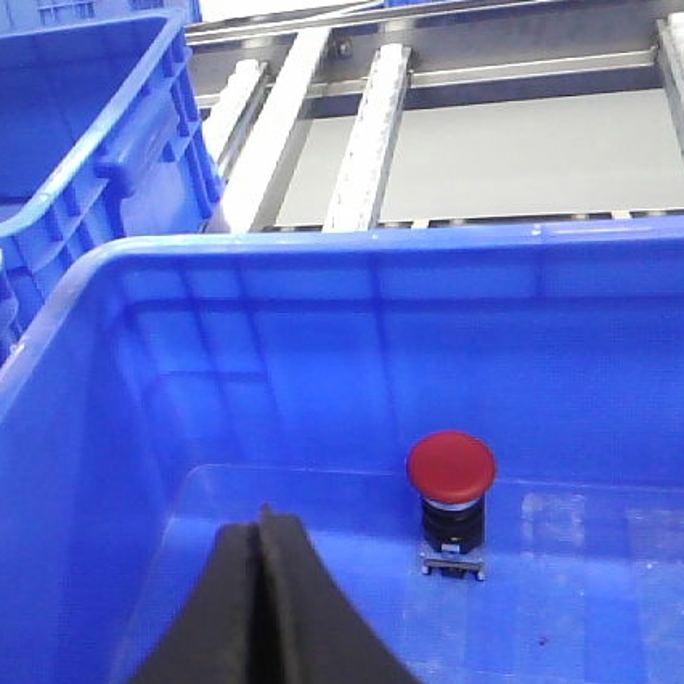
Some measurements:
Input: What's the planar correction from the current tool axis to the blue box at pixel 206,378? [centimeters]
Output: 2.7cm left, 8.7cm down.
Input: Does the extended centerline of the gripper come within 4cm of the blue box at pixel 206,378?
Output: No.
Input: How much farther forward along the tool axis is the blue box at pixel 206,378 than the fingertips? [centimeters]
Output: 30.3cm.
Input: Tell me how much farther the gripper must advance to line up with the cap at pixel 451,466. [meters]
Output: 0.219m.
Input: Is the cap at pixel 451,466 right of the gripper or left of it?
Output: Right.
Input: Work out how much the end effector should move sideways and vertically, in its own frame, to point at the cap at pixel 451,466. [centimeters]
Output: 8.8cm right, 9.7cm down.
